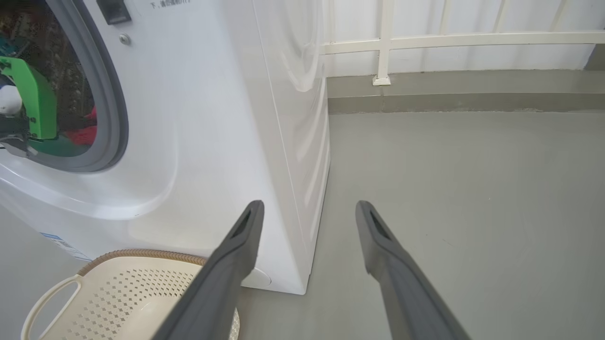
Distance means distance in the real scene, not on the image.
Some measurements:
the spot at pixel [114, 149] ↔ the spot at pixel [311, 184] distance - 12.1 in
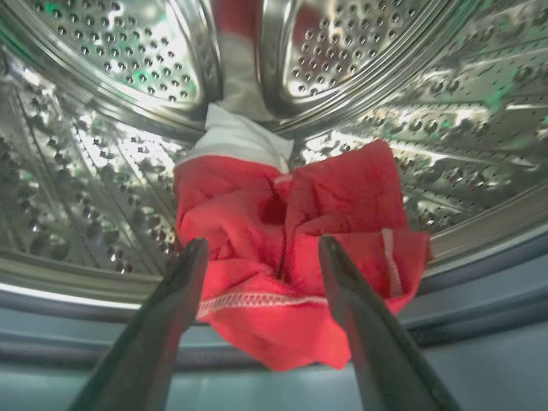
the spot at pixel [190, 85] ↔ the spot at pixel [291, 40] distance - 5.3 in
